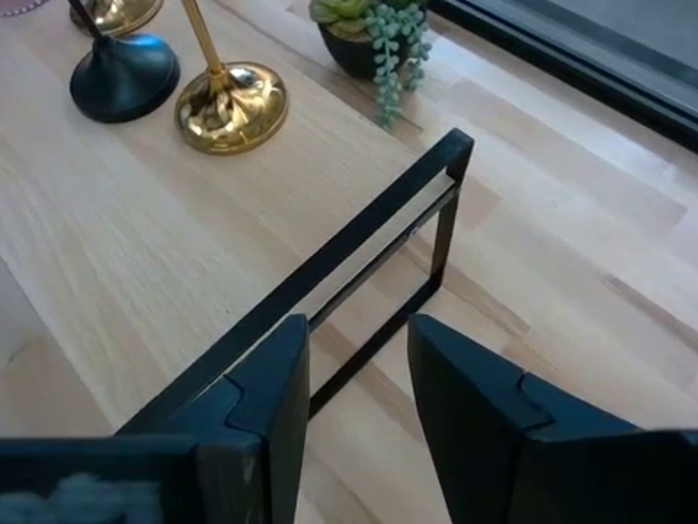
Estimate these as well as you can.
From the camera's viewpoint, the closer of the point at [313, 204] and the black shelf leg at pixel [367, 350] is the point at [313, 204].
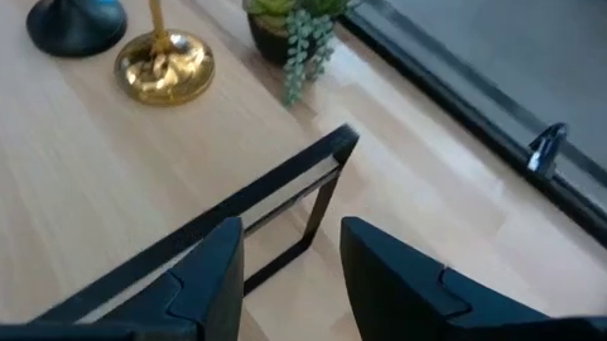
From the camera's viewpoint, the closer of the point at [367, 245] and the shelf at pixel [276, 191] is the point at [367, 245].
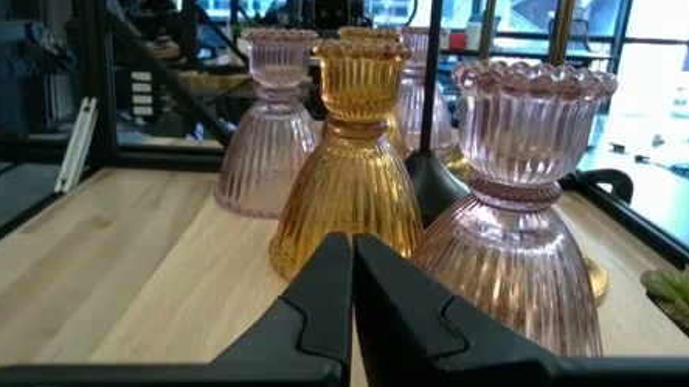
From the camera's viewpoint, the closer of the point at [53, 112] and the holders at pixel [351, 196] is the holders at pixel [351, 196].
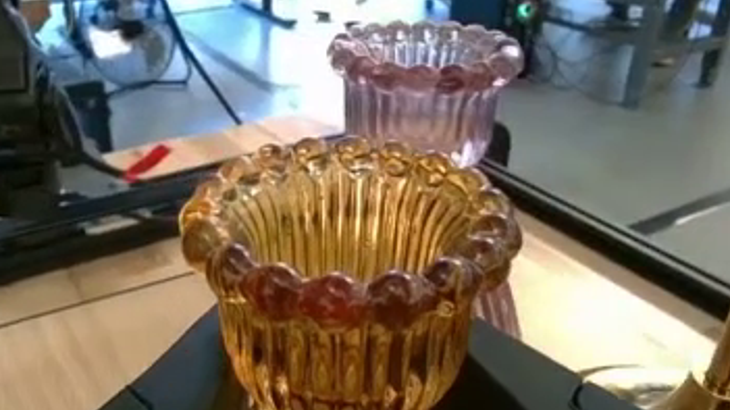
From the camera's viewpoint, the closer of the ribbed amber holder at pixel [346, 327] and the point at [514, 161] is the ribbed amber holder at pixel [346, 327].
